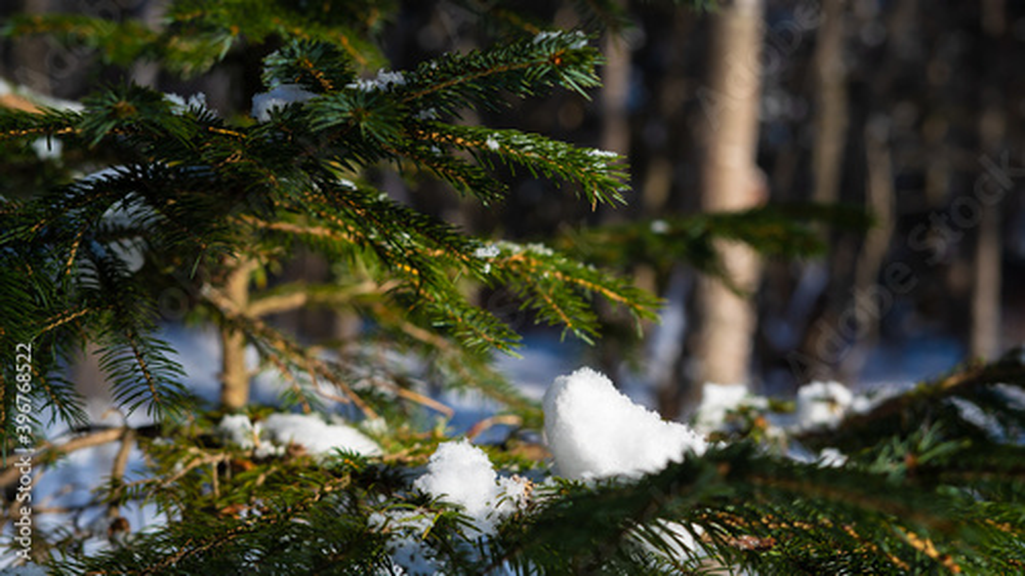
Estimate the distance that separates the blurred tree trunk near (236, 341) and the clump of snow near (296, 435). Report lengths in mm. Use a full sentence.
The distance separating the blurred tree trunk near (236, 341) and the clump of snow near (296, 435) is roughly 236 mm.

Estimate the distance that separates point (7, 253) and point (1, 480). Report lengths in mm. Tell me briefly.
The distance separating point (7, 253) and point (1, 480) is roughly 207 mm.

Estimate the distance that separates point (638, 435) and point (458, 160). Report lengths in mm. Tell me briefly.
The distance separating point (638, 435) and point (458, 160) is roughly 194 mm.

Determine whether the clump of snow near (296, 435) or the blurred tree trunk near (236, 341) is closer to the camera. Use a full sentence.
Comparing the clump of snow near (296, 435) and the blurred tree trunk near (236, 341), the smaller distance from the camera belongs to the clump of snow.

